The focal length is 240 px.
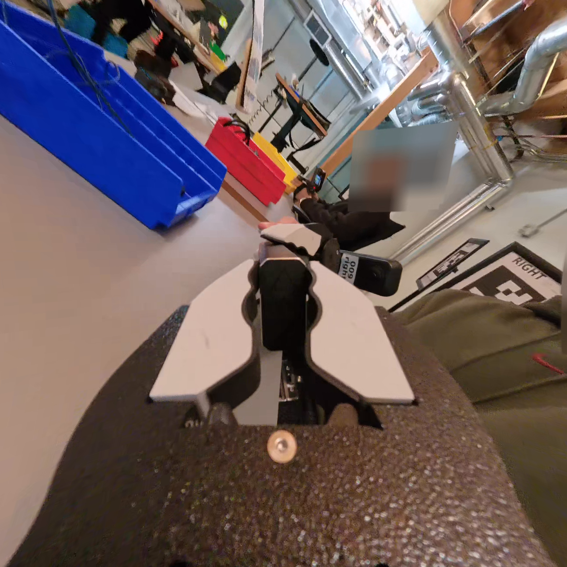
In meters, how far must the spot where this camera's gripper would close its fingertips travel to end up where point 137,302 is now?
0.218

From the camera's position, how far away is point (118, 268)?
28.7cm

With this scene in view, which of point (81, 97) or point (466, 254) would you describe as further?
point (466, 254)

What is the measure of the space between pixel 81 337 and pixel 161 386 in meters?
0.213

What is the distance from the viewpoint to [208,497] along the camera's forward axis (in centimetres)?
4.2

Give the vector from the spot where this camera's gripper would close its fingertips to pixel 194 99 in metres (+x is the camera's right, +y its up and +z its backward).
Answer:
(-0.420, 0.859, -0.981)

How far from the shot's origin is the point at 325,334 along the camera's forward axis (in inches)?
3.17

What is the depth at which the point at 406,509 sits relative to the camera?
0.135 feet

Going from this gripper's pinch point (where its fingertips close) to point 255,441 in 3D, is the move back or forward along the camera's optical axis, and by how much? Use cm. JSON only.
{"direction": "back", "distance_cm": 9.3}

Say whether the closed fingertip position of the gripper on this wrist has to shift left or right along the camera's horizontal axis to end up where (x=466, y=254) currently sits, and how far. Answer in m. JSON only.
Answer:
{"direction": "right", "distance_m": 0.768}

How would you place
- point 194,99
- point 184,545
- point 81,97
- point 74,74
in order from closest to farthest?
point 184,545, point 81,97, point 74,74, point 194,99

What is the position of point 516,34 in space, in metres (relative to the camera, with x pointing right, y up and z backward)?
(2.685, 2.876, -2.746)

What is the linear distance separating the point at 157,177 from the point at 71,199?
4.18 inches

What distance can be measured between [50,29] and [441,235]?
13.720ft

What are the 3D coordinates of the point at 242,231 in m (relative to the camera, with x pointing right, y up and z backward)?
(-0.106, 0.133, -0.609)

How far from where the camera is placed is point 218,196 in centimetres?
64.0

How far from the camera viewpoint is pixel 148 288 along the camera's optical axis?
29.8 centimetres

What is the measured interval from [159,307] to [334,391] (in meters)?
0.281

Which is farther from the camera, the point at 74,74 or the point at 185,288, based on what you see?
the point at 74,74

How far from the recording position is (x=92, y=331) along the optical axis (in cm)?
22.4

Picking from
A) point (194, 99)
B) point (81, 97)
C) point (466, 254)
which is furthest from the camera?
point (194, 99)

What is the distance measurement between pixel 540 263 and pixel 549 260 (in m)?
2.550

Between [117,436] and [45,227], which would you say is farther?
[45,227]

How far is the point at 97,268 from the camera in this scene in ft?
0.877

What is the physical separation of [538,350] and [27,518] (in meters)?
0.498

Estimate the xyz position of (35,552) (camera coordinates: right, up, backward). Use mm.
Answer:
(-41, -45, -39)

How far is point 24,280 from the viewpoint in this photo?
0.212 metres
